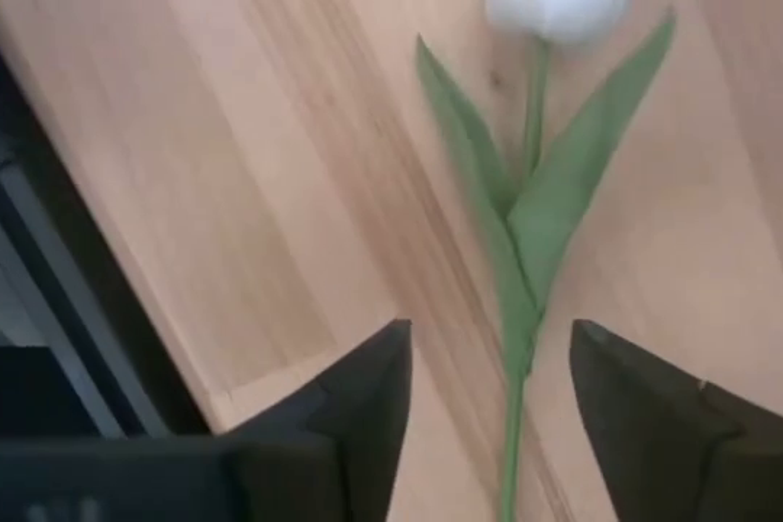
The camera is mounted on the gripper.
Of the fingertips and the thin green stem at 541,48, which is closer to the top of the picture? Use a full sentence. The thin green stem at 541,48 is nearer the top of the picture than the fingertips.
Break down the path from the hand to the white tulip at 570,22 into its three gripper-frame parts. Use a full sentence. The three-part move needed to put the fingertips on the white tulip at 570,22 is 0.026 m to the right, 0.072 m up and 0.053 m forward.
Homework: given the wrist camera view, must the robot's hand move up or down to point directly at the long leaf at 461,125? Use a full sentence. To point straight at the long leaf at 461,125, the robot's hand shifts in its camera picture up.
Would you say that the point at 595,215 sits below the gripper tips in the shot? No.
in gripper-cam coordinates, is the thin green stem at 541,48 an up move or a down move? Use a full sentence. In this camera frame, the fingers aim at the thin green stem at 541,48 once they move up.
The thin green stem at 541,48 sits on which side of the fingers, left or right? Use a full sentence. In this image, the thin green stem at 541,48 sits on the gripper's right.
